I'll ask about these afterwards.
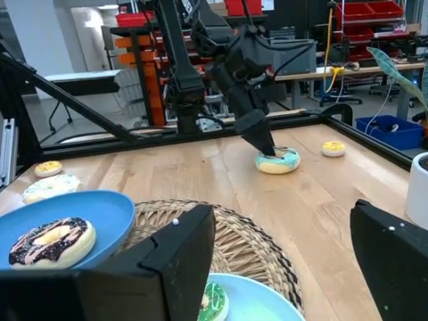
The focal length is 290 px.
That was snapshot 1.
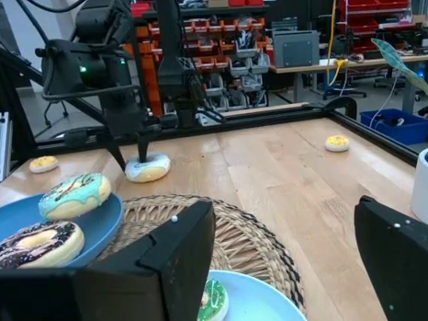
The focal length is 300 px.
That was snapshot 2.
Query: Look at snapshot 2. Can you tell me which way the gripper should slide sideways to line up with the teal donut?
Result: Left
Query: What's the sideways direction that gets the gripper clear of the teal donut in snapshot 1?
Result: Left
